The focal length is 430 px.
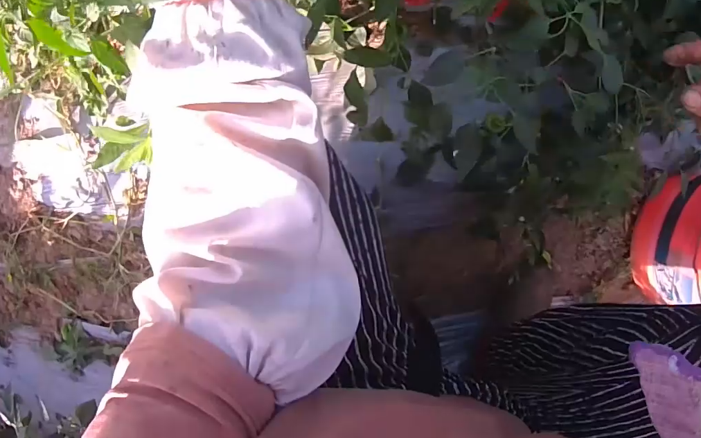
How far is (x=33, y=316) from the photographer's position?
64.5 cm

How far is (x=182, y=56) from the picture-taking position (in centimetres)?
19.9

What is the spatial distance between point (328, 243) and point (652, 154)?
66.7 cm

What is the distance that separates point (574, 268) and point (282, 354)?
0.630 m

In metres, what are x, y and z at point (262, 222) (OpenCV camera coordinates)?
(-0.048, 0.002, 0.227)

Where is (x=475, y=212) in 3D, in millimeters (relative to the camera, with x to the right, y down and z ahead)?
(192, -9, 633)

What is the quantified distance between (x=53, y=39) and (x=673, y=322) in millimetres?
635

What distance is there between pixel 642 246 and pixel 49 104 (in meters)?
1.034

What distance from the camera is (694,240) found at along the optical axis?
504 mm

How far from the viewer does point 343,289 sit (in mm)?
254

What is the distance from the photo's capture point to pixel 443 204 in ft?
1.998

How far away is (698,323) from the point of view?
0.965ft

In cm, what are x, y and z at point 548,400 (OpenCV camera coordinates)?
(20.2, 19.2, 37.7)

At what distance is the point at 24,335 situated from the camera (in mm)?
650

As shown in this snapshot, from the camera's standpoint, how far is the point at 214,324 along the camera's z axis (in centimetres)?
20.6

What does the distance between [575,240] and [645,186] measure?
0.586 feet

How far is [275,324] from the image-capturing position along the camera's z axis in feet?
0.704
